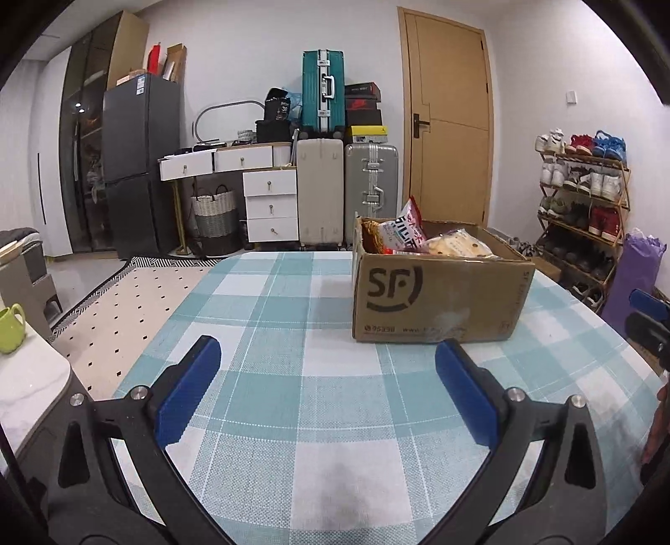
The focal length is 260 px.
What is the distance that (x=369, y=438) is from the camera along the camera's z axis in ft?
0.509

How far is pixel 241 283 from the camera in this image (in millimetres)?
387

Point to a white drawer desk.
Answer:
(251, 175)

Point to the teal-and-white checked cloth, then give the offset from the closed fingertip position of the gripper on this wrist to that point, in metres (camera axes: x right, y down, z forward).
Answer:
(292,336), offset (-0.038, 0.041, 0.141)

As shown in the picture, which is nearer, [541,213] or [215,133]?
[541,213]

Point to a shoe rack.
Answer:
(583,198)

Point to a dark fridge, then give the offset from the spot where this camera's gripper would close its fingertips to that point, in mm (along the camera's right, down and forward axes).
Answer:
[138,159], offset (-1343, -786, 1222)

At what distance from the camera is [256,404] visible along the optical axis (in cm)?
18.3

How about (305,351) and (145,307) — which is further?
(145,307)

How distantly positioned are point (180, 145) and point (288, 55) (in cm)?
118.7

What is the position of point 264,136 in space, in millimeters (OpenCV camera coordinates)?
(-411, -836, 1487)

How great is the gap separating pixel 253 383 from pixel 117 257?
2.274 metres

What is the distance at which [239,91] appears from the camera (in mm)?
1669

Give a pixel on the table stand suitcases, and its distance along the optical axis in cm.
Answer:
[348,167], 154.1 cm

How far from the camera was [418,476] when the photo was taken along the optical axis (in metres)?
0.120

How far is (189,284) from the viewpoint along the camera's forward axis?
4.401 ft

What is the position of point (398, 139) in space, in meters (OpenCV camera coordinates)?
(0.598, -1.082, 1.968)

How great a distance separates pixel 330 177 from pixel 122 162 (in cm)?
156.2

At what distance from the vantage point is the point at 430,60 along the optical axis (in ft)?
5.531

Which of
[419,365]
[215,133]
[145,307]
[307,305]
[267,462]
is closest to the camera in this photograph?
[267,462]

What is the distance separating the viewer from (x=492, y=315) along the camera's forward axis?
227 mm

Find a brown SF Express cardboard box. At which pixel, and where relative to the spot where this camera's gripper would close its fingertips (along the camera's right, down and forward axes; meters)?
[440,293], offset (0.101, -0.010, 0.086)

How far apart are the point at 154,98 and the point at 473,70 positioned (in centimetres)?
289.5
